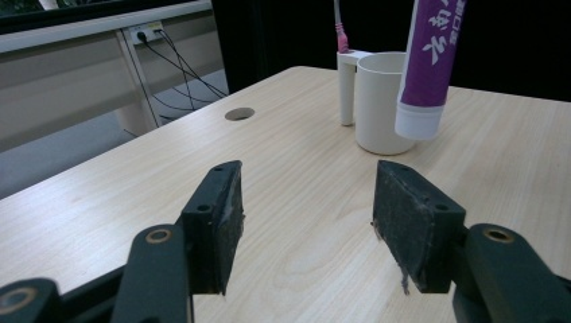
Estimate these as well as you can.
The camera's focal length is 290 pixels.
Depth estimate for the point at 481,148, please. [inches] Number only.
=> 12.8
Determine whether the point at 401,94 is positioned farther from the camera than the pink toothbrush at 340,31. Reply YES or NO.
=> NO.
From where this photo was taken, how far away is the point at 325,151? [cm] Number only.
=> 35.5
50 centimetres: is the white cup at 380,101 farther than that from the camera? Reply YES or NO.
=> NO.
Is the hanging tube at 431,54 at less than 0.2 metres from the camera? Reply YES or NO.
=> YES.
